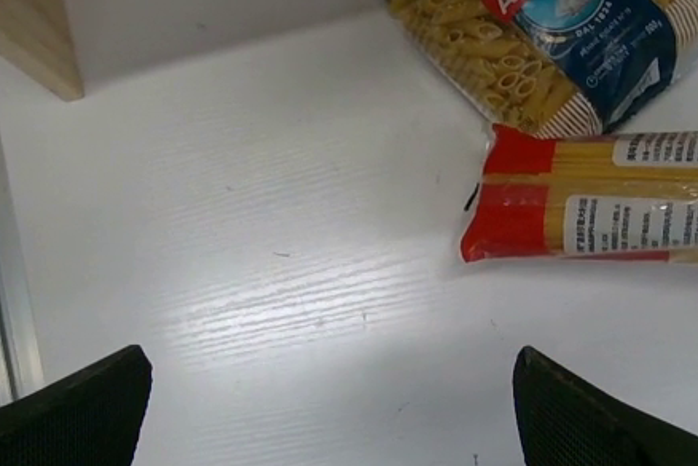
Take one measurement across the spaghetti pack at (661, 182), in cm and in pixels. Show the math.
True size ≈ 5.8 cm
Opposite edges: (661, 258), (662, 132)
Size in pixels = √((662 - 661)² + (258 - 132)²) = 126 px
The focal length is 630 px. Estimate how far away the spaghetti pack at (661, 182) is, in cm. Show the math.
Depth = focal length × true size / size in pixels = 630 × 5.8 / 126 = 29.0 cm
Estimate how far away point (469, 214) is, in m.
0.415
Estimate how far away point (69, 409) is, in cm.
10.7
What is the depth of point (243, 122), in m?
0.426
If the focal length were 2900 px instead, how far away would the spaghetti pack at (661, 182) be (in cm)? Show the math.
Depth = focal length × true size / size in pixels = 2900 × 5.8 / 126 = 133.5 cm
